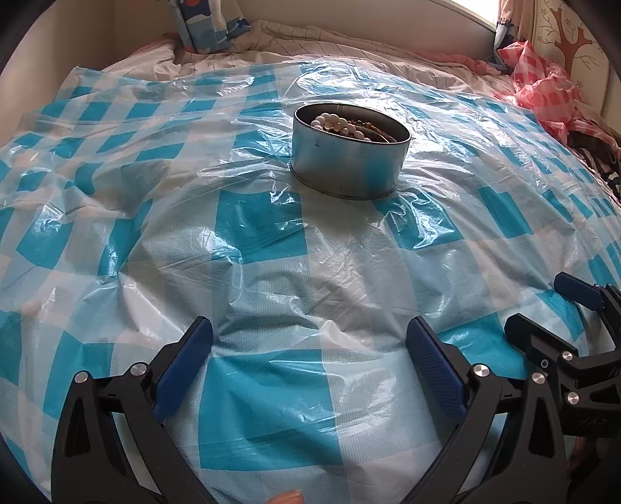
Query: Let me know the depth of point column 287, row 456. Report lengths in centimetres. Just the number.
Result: 6.3
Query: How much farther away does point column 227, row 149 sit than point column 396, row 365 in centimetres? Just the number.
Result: 9.3
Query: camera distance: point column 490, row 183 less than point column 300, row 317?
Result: no
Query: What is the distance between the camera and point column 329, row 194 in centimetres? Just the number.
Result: 17.1
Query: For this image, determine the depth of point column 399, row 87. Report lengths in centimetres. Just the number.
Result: 37.3
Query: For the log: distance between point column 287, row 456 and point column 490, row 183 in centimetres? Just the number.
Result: 27.1
